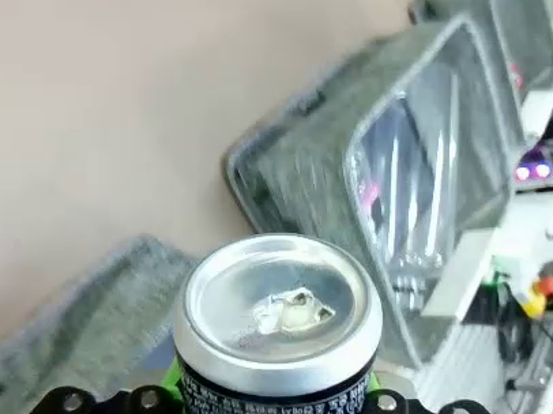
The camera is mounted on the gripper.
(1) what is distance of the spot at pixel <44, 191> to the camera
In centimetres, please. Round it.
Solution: Maybe 30 cm.
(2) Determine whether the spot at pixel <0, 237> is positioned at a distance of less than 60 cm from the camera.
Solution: Yes.
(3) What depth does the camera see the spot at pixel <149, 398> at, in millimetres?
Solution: The camera is 104 mm from the spot at pixel <149, 398>.
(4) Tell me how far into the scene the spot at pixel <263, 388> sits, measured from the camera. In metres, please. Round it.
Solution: 0.10 m.
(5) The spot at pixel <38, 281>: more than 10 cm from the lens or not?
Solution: Yes.
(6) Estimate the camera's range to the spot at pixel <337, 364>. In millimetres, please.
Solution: That's 98 mm.
